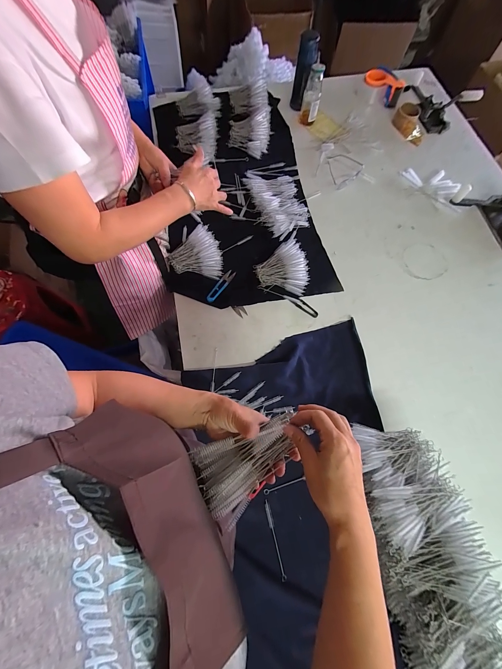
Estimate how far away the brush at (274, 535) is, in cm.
55.2
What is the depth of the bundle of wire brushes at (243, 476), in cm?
32.9
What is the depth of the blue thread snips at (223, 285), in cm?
74.3
